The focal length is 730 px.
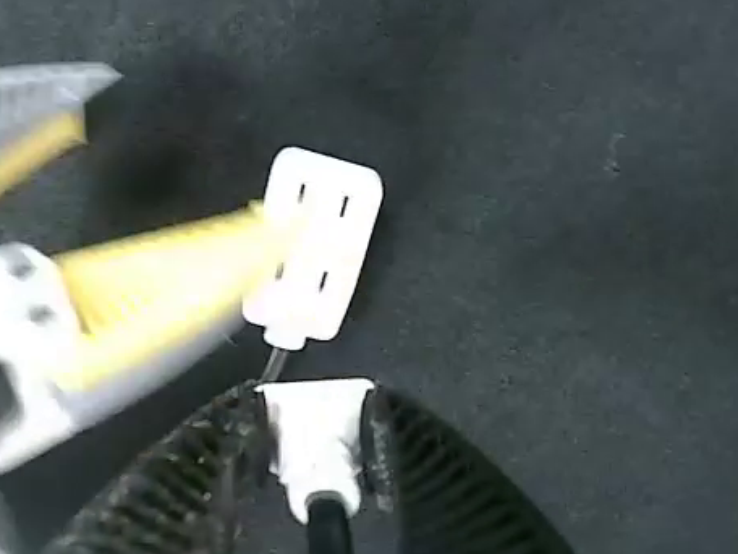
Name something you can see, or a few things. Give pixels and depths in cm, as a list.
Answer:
- outlet socket [319, 238]: 20.0 cm
- table [628, 256]: 22.0 cm
- white plug [319, 436]: 13.1 cm

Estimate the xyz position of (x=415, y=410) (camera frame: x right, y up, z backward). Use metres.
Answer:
(0.008, -0.023, -0.126)

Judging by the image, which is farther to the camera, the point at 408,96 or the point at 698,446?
the point at 698,446

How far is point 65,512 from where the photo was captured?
0.25 meters

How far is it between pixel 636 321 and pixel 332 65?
0.388ft

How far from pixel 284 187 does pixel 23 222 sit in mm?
84

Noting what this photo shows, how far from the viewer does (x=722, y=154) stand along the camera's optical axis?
0.21m

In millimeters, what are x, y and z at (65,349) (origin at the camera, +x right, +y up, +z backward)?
(-54, -13, -131)

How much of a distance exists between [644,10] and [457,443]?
140 mm

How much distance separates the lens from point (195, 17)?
0.660 feet

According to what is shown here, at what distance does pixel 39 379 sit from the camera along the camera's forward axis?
5.15 inches

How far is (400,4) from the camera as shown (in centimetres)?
19.9

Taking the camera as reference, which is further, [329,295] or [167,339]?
[329,295]

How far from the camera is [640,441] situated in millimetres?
239

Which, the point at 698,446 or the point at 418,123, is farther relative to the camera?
the point at 698,446

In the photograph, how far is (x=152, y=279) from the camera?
0.14m

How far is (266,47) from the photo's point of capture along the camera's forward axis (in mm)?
203

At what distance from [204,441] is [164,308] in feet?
0.11
